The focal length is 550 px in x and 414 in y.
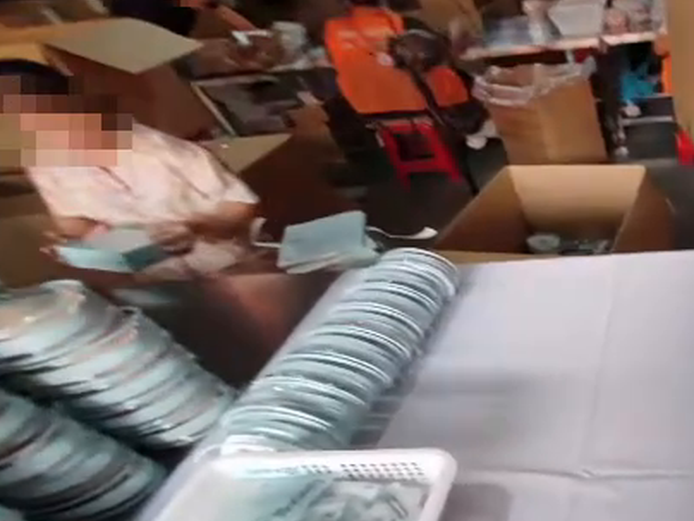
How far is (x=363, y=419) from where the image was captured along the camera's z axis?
91.3 cm

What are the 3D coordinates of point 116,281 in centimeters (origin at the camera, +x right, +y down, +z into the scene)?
(-54.1, 9.4, 195.3)

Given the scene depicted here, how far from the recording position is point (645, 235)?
1586 millimetres

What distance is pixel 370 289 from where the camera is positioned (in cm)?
107.2

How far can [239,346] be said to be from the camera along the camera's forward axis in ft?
7.272

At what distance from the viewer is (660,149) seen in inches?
116.83

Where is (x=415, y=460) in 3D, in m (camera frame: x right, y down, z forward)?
(0.063, 0.310, 0.666)

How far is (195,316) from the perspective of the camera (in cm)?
213.7

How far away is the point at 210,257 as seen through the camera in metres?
2.104

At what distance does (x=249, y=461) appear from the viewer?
79.3cm

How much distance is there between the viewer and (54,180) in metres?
1.994
